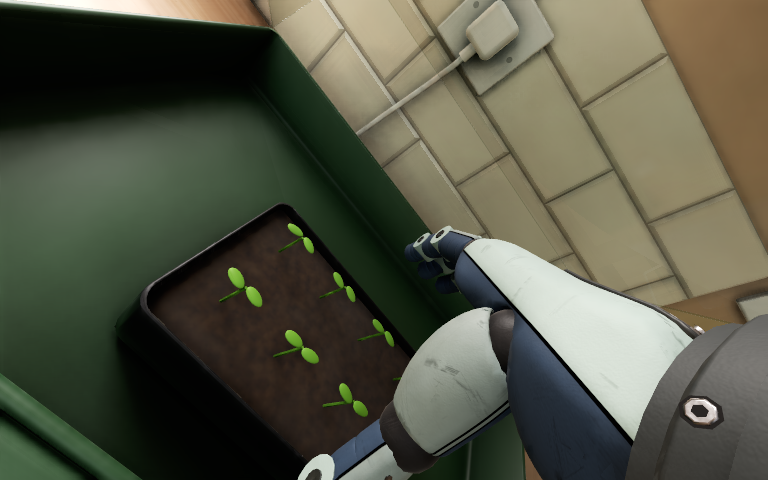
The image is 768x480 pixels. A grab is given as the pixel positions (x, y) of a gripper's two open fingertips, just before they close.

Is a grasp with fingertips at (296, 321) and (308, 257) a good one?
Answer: No

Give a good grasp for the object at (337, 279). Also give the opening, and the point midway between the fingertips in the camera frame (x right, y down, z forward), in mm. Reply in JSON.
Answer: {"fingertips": [[323, 329], [328, 266]], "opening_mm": 46, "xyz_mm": [-38, 36, 205]}

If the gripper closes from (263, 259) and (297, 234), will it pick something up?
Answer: Yes

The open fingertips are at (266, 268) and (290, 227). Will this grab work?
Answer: Yes

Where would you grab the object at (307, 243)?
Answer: [[263, 251], [302, 247]]

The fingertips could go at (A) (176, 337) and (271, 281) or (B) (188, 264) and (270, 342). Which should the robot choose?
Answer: A

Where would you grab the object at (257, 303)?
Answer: [[206, 320], [248, 284]]

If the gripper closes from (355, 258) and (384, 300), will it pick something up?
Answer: No

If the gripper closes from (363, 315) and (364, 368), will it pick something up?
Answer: Yes

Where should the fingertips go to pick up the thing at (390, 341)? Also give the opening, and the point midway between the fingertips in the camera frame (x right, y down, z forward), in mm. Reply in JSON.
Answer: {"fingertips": [[344, 315], [385, 364]], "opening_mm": 45, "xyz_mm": [-13, 68, 214]}

